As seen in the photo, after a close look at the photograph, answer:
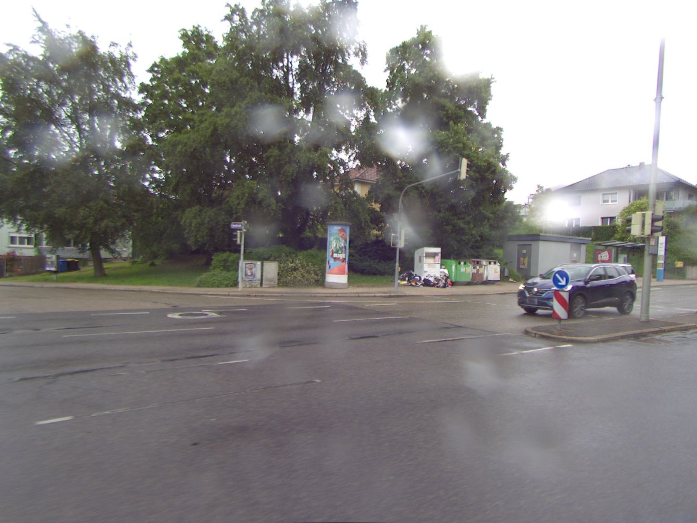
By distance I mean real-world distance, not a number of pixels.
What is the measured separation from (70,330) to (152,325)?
1582 millimetres

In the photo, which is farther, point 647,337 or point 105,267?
point 105,267

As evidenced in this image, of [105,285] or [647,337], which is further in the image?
[105,285]

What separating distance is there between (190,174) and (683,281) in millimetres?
36895

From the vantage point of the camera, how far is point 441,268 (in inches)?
1033

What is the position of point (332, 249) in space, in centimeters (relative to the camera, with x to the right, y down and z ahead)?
(-86, -59, 2280)

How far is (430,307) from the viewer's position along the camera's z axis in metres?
14.7

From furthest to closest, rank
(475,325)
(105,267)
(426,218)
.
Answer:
(105,267)
(426,218)
(475,325)

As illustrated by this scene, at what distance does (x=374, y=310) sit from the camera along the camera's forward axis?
13442 millimetres

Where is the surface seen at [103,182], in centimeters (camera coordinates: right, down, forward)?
(-1561, -485, 2718)

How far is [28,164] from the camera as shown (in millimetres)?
24796

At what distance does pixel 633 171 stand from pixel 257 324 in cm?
5890

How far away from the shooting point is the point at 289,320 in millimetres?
10950

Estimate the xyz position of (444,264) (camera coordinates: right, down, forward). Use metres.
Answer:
(5.91, 0.17, 26.56)

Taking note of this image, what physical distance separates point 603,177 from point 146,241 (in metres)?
54.4

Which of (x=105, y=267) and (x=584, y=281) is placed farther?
(x=105, y=267)

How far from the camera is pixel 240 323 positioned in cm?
1031

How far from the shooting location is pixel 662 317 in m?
11.8

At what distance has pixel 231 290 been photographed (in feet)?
66.3

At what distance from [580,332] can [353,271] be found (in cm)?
2178

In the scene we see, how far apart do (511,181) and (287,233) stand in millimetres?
15664

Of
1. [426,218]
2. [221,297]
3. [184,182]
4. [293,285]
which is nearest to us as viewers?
[221,297]

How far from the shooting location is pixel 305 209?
1085 inches
